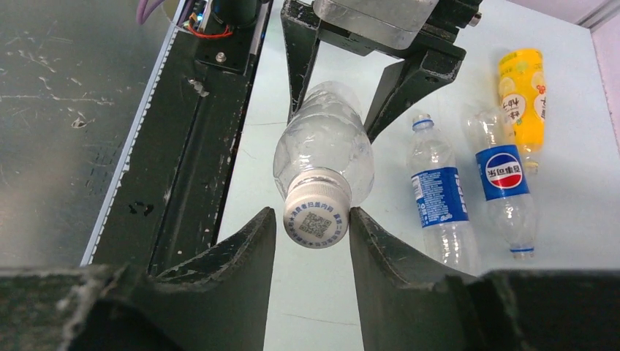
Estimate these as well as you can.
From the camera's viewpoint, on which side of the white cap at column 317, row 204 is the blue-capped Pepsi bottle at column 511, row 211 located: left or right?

right

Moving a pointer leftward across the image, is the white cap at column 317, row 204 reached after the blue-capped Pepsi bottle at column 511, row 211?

yes

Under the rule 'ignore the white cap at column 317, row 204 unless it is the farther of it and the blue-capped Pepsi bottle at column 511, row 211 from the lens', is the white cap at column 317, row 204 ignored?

yes

